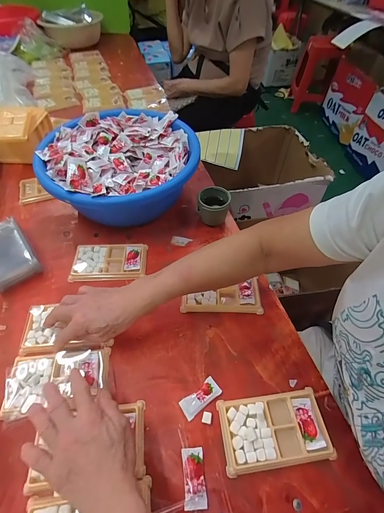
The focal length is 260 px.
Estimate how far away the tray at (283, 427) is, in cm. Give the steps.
Opposite edges: (222, 439), (324, 423)
Actual size ≈ 13.6 cm
Size in pixels = √((324 - 222)² + (439 - 423)²) = 103 px
Depth = focal length × actual size / size in pixels = 260 × 13.6 / 103 = 34.3 cm
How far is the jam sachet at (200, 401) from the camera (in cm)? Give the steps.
Opposite edges: (183, 413), (217, 384)
Actual size ≈ 6.2 cm
Size in pixels = √((217 - 183)² + (413 - 384)²) = 45 px
Depth = focal length × actual size / size in pixels = 260 × 6.2 / 45 = 35.8 cm
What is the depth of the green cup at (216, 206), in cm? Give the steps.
Opposite edges: (214, 186), (214, 226)
Actual size ≈ 8.5 cm
Size in pixels = 226 - 186 = 40 px
Depth = focal length × actual size / size in pixels = 260 × 8.5 / 40 = 55.2 cm
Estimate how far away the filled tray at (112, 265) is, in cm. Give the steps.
Opposite edges: (72, 263), (146, 262)
Actual size ≈ 14.2 cm
Size in pixels = √((146 - 72)² + (263 - 262)²) = 74 px
Depth = focal length × actual size / size in pixels = 260 × 14.2 / 74 = 49.9 cm
